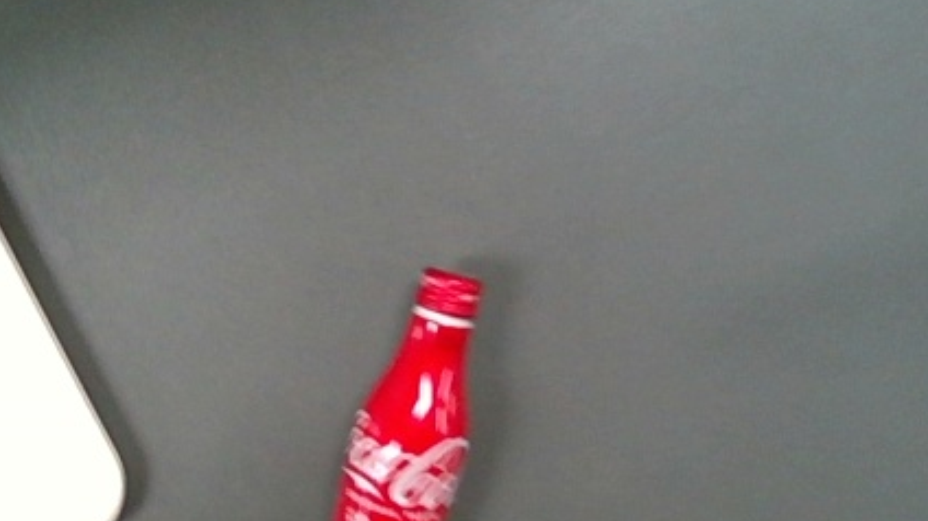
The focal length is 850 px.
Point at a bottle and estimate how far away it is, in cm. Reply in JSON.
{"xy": [403, 467], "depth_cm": 36.3}
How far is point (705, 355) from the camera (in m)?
0.399
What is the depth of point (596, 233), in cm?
39.0
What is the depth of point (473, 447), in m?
0.412
